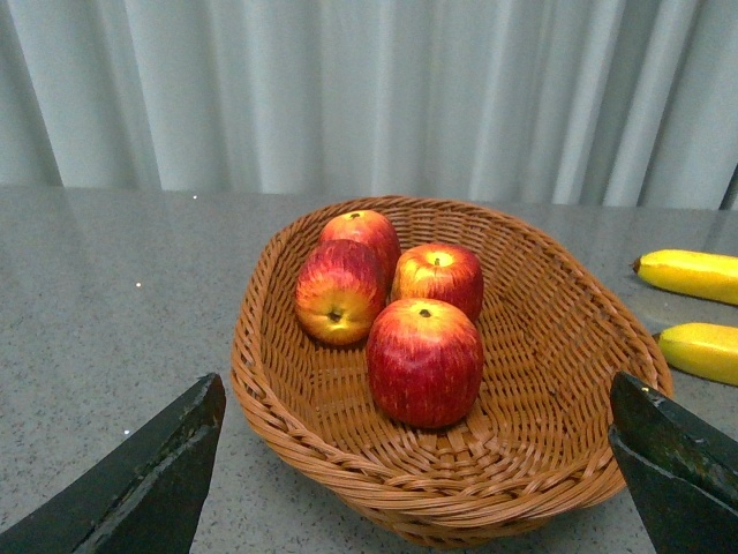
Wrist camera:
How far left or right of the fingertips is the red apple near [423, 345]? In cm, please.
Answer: Right by 2 cm.
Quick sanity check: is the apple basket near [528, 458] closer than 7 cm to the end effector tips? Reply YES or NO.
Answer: NO.
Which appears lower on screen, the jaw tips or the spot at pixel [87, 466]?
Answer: The spot at pixel [87, 466].
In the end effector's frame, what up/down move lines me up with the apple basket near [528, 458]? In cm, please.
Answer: Down by 14 cm.
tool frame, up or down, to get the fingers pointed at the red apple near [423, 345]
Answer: Down.
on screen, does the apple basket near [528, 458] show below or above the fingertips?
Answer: Below.
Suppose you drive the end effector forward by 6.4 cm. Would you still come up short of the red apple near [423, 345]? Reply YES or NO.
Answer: YES.
